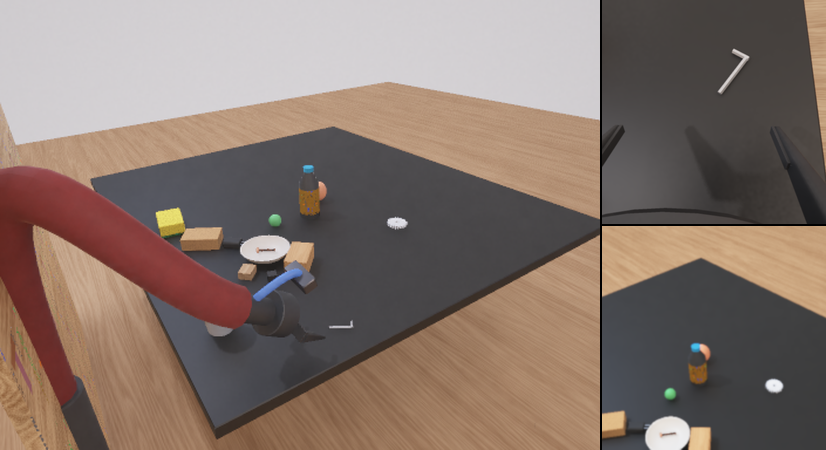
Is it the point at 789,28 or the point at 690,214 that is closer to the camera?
the point at 690,214

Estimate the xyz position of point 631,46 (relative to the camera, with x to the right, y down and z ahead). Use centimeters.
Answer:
(-9.8, -7.8, 21.2)

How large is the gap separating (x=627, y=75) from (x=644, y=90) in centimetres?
3.0

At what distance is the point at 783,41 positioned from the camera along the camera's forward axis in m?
0.18

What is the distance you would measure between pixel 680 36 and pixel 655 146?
12.7 centimetres

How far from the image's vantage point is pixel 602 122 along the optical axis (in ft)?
0.61

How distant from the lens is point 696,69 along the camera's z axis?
0.19 metres

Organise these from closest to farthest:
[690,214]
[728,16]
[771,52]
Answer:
[690,214], [771,52], [728,16]

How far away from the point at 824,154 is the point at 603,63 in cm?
81.8

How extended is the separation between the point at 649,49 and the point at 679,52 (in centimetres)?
3.8

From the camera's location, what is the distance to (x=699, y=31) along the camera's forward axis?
0.20 metres

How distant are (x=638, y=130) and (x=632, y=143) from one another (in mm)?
13

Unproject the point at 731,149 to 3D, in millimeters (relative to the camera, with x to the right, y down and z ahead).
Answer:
(15, 33, 156)

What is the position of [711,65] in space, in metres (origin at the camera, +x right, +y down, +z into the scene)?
(-0.002, -0.049, 0.187)

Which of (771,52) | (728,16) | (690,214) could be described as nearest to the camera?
(690,214)

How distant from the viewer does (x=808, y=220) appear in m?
0.08

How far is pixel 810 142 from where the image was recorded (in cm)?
14.8

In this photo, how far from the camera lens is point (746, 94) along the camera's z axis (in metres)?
0.17

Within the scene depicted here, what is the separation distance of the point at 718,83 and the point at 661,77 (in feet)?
0.21

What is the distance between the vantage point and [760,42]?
186 mm

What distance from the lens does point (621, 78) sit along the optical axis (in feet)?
0.65
